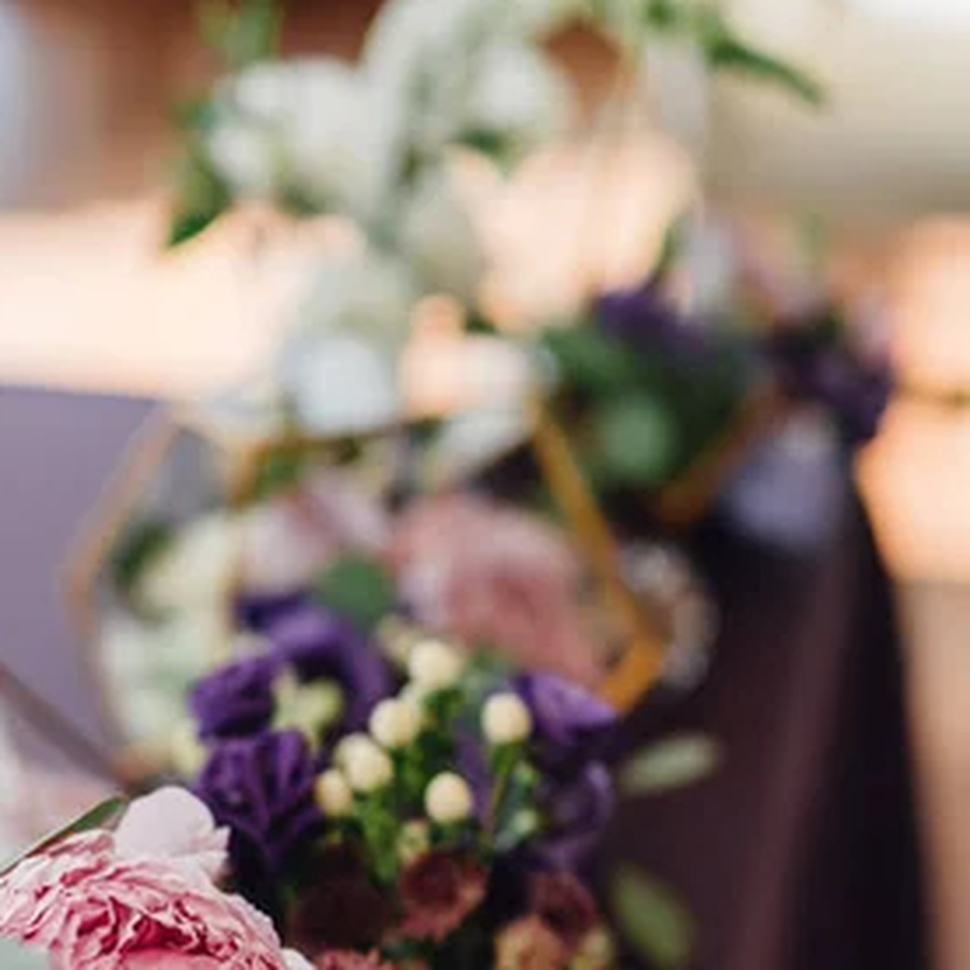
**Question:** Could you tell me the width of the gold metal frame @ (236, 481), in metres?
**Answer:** 0.214 m

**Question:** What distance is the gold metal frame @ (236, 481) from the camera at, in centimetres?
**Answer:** Depth: 143.0 cm.

